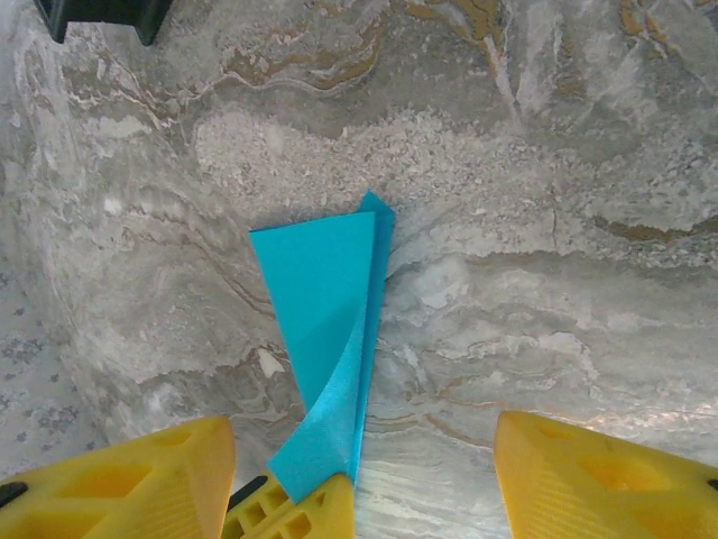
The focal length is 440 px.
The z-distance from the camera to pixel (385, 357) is 185 millimetres.
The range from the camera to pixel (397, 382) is 186 millimetres.
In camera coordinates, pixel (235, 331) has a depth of 263 millimetres.
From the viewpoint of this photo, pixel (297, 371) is 227 millimetres away.
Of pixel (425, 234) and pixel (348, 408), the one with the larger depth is pixel (348, 408).
